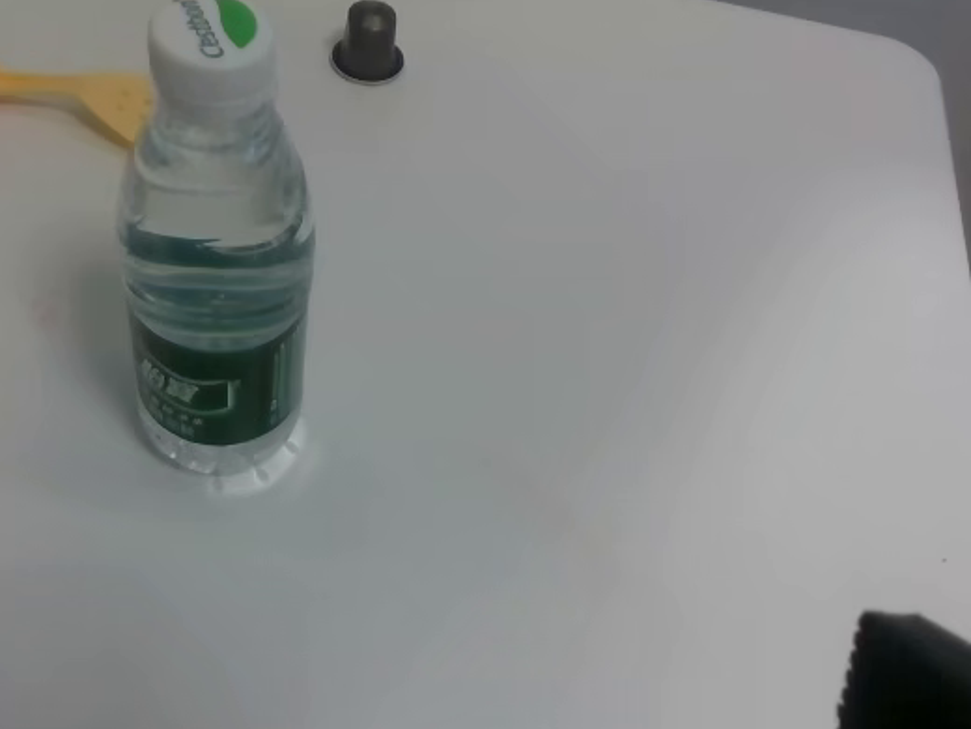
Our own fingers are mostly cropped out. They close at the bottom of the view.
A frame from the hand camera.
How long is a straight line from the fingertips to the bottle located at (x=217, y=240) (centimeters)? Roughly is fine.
Approximately 22 cm.

